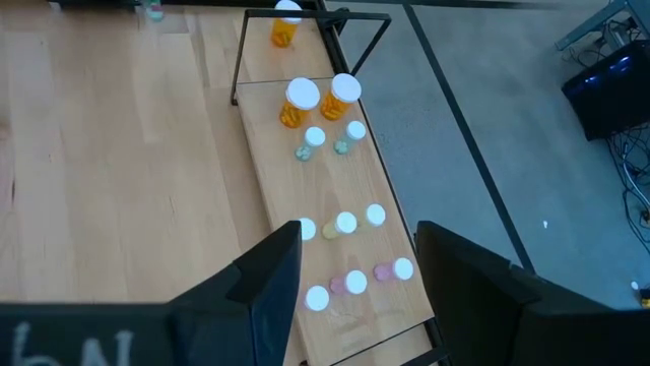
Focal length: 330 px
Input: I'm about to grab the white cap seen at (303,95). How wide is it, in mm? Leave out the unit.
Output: 43
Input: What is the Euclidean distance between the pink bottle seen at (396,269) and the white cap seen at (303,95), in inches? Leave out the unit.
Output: 10.0
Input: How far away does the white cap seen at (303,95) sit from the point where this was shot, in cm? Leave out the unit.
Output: 43.7
